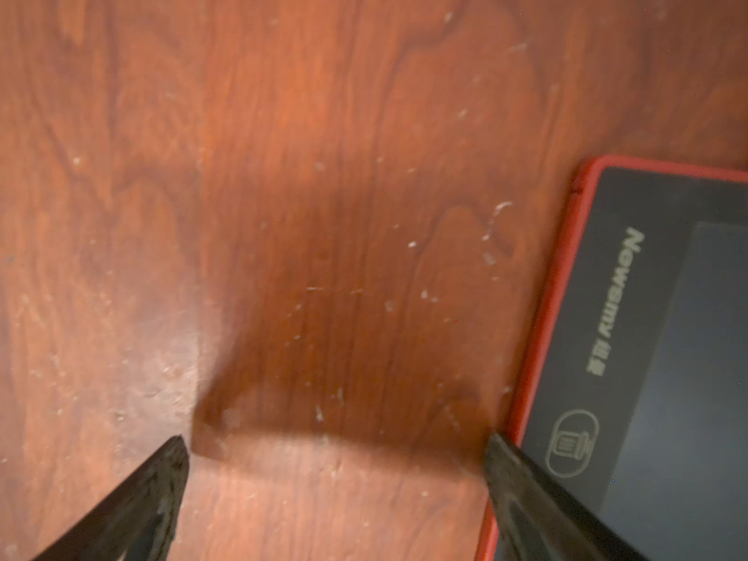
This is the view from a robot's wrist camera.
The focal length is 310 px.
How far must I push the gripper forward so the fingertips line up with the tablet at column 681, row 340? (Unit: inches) 0.3 in ahead.
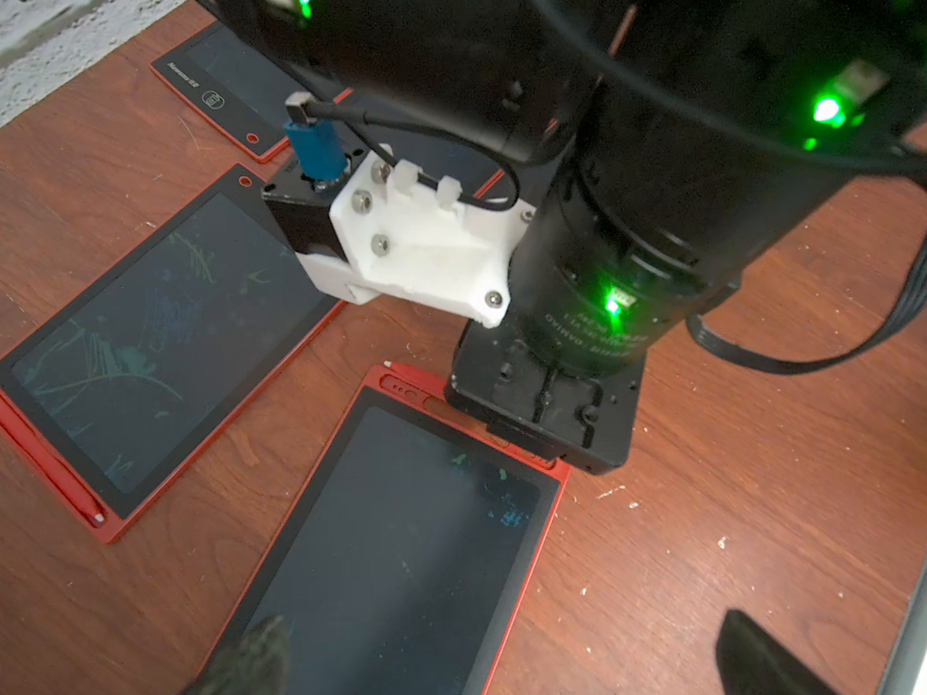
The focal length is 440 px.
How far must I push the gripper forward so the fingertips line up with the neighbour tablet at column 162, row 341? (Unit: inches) 7.9 in ahead.
